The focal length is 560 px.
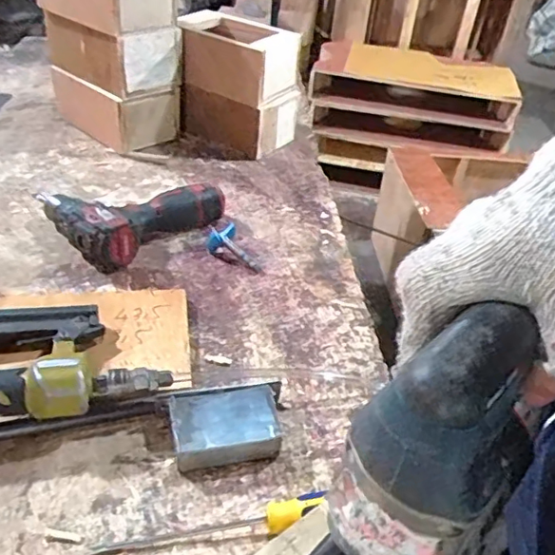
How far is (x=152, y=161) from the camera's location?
34.62 inches

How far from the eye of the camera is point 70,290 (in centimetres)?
62.5

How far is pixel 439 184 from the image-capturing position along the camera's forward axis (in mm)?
1712

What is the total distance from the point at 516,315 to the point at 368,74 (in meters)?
2.12

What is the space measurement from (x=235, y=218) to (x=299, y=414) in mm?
339

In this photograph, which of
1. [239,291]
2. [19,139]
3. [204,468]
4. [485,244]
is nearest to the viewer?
[485,244]

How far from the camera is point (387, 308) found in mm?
1673

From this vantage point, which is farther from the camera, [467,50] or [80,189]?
[467,50]

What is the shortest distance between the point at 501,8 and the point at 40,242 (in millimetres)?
2347

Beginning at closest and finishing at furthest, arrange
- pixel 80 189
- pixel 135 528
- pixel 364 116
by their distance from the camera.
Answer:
pixel 135 528 < pixel 80 189 < pixel 364 116

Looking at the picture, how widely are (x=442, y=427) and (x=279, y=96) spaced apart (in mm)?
774

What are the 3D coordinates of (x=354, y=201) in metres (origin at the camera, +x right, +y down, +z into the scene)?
(0.301, -0.294, 2.189)

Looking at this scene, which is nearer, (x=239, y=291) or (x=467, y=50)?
(x=239, y=291)

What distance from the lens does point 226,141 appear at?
0.93 m

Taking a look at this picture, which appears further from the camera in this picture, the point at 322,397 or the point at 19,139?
the point at 19,139

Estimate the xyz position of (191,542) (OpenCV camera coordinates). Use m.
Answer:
(-0.065, 0.199, 0.424)

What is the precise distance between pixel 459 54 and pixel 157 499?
237.4cm

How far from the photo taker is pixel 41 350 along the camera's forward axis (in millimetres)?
533

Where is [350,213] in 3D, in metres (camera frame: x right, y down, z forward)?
(0.280, -0.247, 2.165)

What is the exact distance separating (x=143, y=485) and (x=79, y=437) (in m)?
0.07

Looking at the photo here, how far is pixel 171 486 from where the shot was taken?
45.9cm

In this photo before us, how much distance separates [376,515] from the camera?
0.25 meters

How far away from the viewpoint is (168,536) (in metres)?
0.43
